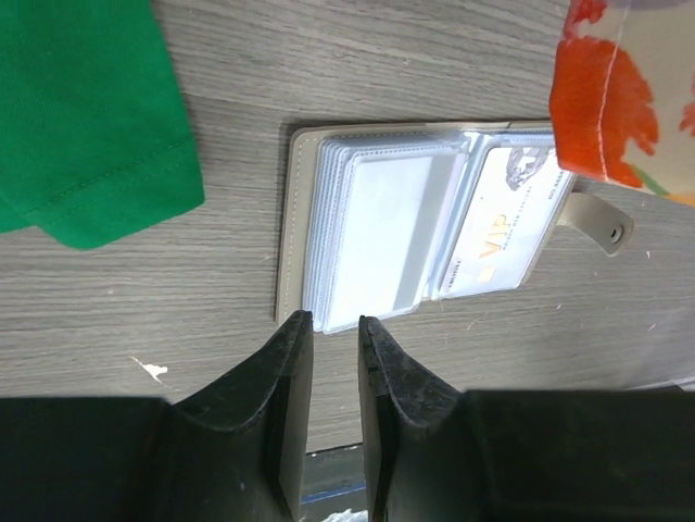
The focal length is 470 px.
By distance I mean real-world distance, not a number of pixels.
The distance separating the spot at pixel (x=641, y=135) and the spot at pixel (x=349, y=215) is roughly 11.1 cm.
When the spot at pixel (x=349, y=215) and the spot at pixel (x=98, y=86) are compared by camera distance, the farther is the spot at pixel (x=349, y=215).
The spot at pixel (x=554, y=332) and the spot at pixel (x=417, y=201) are 21.7 cm apart.
The camera is separated from the spot at pixel (x=66, y=414) by 3.3 cm.
Seen from the camera, the spot at pixel (x=519, y=74) lies further off than the spot at pixel (x=641, y=135) by about 10.4 cm.
The spot at pixel (x=417, y=201) lies at roughly 20.1 cm from the camera.
